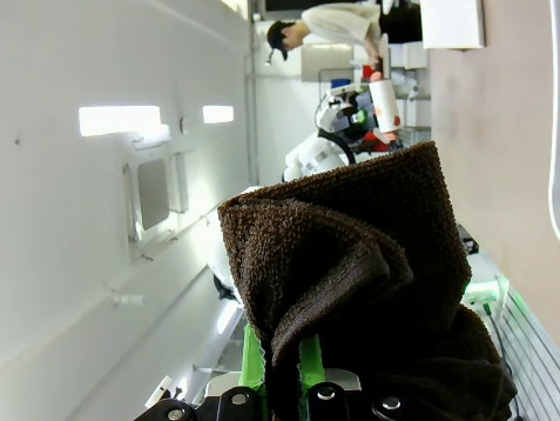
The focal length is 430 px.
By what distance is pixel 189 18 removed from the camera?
3788 mm

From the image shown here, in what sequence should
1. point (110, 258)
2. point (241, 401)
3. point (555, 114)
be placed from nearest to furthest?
point (241, 401) → point (555, 114) → point (110, 258)

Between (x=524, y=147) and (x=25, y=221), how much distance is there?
2.197 meters

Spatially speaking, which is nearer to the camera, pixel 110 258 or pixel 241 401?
pixel 241 401

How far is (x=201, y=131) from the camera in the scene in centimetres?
416.8

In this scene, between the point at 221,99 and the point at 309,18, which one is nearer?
the point at 309,18

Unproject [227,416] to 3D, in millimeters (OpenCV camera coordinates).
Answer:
(-12, 47, 90)

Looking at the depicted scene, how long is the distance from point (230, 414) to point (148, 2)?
141.04 inches

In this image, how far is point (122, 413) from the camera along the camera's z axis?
266.9 centimetres

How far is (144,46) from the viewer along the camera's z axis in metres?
3.055

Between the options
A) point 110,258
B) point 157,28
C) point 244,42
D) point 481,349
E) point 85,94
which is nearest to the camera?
point 481,349

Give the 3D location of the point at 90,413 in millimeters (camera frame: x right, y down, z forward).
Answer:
(-1204, 1291, 2330)

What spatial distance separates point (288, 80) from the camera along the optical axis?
5361 millimetres

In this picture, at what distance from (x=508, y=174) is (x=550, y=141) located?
0.464 feet

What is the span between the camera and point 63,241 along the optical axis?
7.358ft

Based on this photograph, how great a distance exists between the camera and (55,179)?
7.144ft

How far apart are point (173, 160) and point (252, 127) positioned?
2.088 m

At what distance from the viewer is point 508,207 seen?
0.538m

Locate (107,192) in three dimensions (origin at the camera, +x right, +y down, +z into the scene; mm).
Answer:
(-1143, -125, 2676)

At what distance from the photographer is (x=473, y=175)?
0.714 meters

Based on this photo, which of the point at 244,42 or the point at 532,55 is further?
the point at 244,42

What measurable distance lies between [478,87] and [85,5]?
2.519 metres

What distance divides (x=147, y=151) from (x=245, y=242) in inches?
127.61
